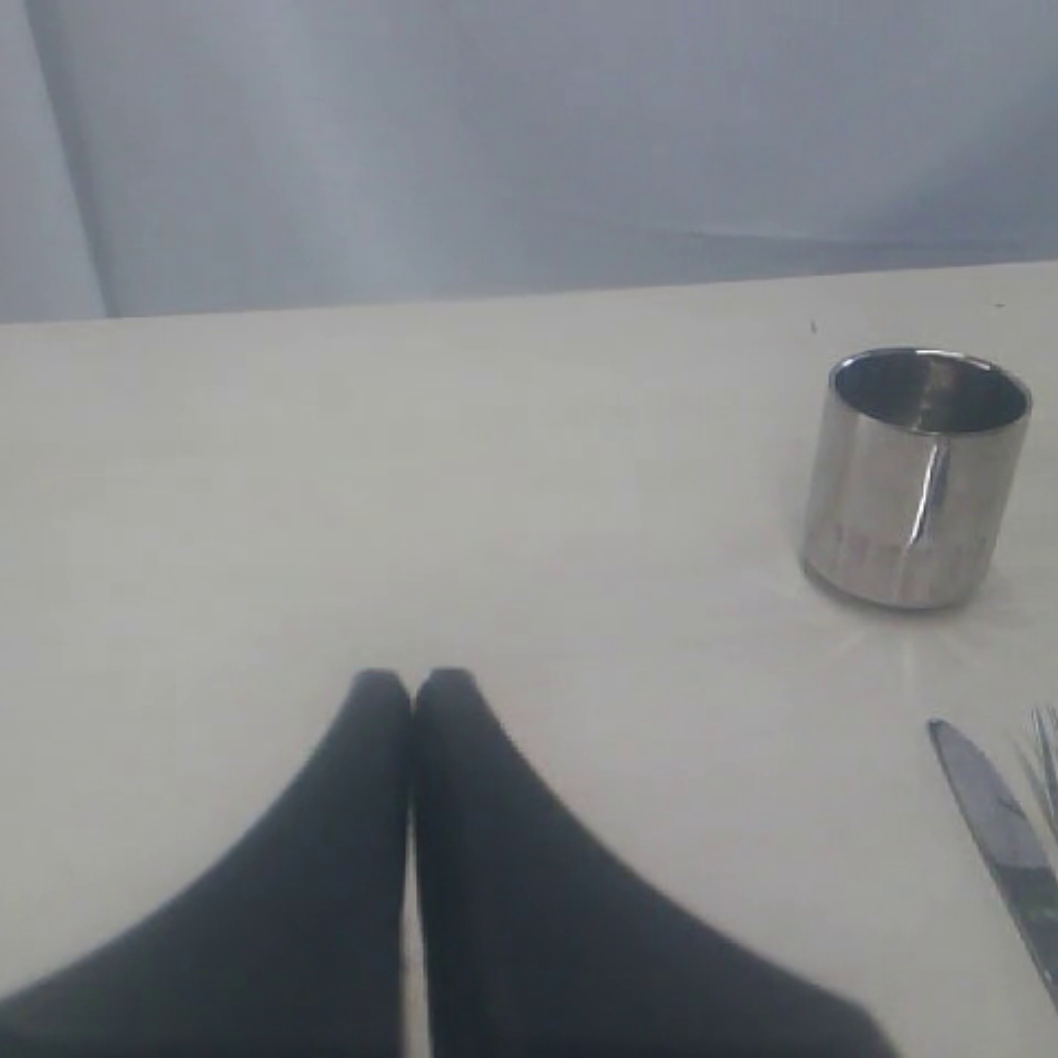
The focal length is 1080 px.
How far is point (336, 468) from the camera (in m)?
0.52
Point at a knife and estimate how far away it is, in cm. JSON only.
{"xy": [1012, 854], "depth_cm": 31.5}
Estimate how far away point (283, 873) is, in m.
0.07
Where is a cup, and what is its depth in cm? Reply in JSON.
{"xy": [904, 549], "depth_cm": 39.1}
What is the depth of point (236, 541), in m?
0.48
